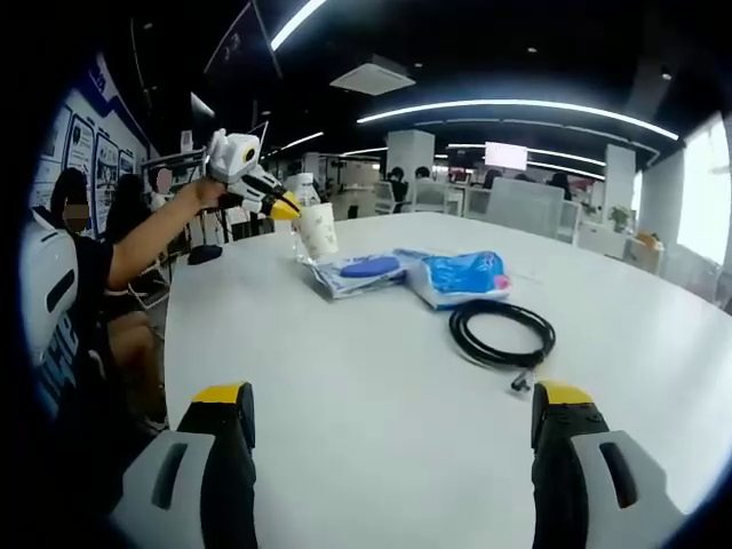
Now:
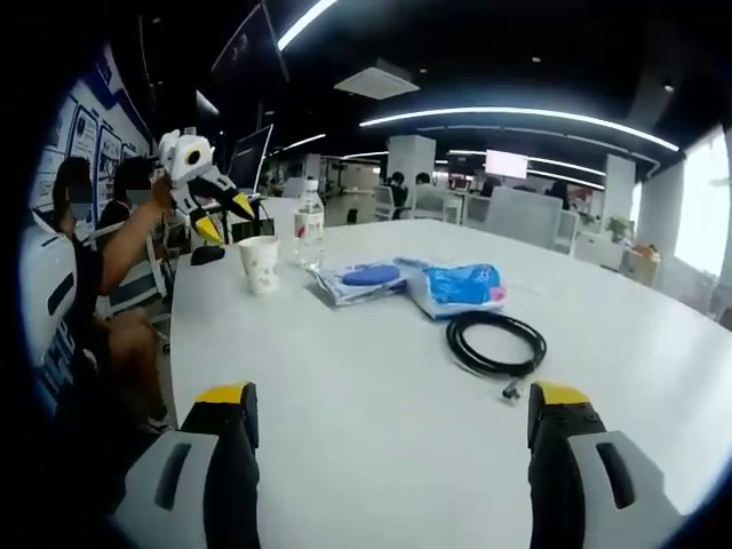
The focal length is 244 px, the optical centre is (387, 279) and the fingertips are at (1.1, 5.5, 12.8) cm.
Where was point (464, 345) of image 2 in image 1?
[469, 336]
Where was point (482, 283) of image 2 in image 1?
[485, 271]
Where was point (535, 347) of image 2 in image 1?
[544, 336]
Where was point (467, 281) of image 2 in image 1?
[469, 270]
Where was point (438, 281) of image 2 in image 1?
[439, 270]
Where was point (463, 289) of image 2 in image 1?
[466, 278]
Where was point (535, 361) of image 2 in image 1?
[545, 351]
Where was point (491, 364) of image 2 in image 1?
[497, 354]
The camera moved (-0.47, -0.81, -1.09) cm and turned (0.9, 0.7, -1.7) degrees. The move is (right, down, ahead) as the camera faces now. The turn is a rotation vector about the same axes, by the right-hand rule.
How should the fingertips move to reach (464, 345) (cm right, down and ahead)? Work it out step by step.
In image 1: (469, 336)
Lens distortion: small
Corrected for the turn = (469, 336) rotated by (-0.9, -0.7, 1.7) degrees = (464, 342)
Shift in y = 342 − 345 = -3 px, too small to triangulate
Depth ≈ 26.3 cm
Right of the camera ≈ 8.9 cm
Down from the camera ≈ 7.7 cm
Offset = (right, down, depth) − fingertips = (8.9, 7.7, 26.3) − (1.1, 5.5, 12.8) = (7.8, 2.2, 13.5) cm
Between the fingers? no
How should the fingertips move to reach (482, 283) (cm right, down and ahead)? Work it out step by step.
In image 1: (485, 271)
Lens distortion: small
Corrected for the turn = (485, 271) rotated by (-0.9, -0.7, 1.7) degrees = (482, 278)
Shift in y = 278 − 283 = -5 px, too small to triangulate
Depth ≈ 35.1 cm
Right of the camera ≈ 14.4 cm
Down from the camera ≈ 0.6 cm
Offset = (right, down, depth) − fingertips = (14.4, 0.6, 35.1) − (1.1, 5.5, 12.8) = (13.3, -4.9, 22.3) cm
Between the fingers? no
